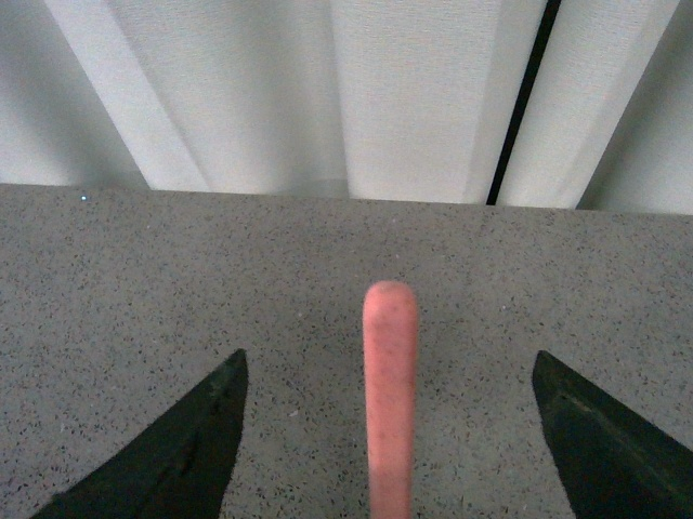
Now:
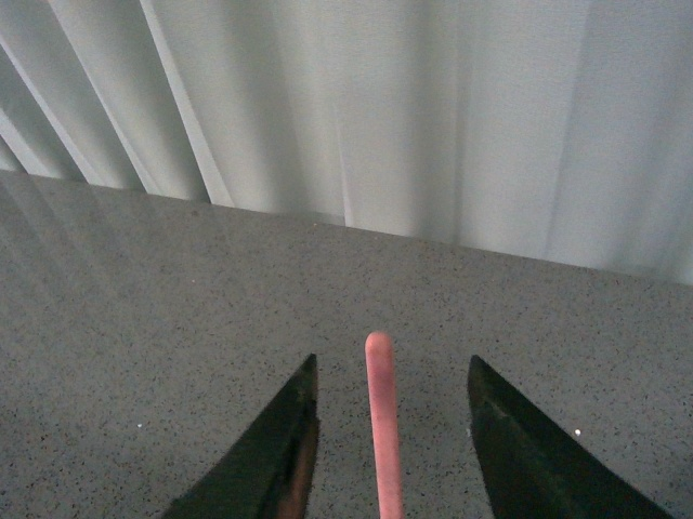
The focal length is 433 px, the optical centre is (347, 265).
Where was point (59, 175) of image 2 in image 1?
out of view
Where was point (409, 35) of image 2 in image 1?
out of view
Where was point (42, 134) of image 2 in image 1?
out of view
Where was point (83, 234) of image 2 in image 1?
out of view
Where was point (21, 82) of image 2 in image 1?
out of view
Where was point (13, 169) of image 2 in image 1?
out of view
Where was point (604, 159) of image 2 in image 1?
[197, 67]
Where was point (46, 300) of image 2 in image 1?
out of view
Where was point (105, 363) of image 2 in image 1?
out of view
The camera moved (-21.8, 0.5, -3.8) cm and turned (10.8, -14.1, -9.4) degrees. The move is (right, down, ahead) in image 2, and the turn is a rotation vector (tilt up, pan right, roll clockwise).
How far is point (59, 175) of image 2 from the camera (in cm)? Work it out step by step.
Same point in image 1: out of view, so can't triangulate
Estimated depth ~ 73.7 cm
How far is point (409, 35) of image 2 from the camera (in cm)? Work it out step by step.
Same point in image 1: out of view, so can't triangulate
Estimated depth ~ 36.3 cm
